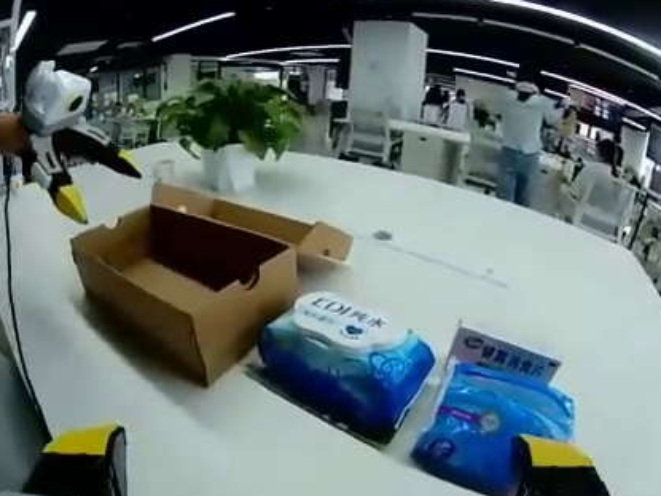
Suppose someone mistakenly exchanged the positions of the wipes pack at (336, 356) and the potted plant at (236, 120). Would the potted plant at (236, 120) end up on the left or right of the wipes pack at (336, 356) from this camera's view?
Right

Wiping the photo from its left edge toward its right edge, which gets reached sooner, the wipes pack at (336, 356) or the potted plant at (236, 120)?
The potted plant

